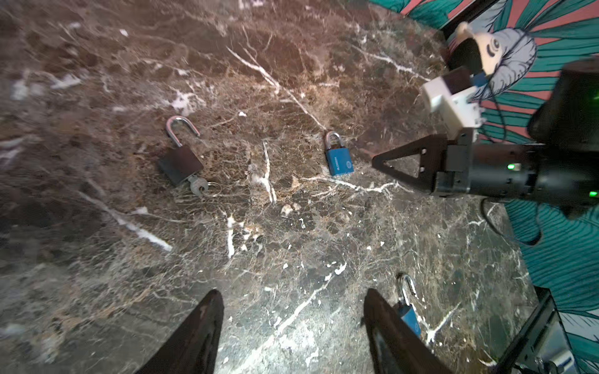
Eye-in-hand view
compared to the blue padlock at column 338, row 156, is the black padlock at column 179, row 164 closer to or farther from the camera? Closer.
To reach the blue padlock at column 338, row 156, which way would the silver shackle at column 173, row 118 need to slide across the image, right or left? Right.
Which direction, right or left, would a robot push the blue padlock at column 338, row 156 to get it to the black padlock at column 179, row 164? Left.
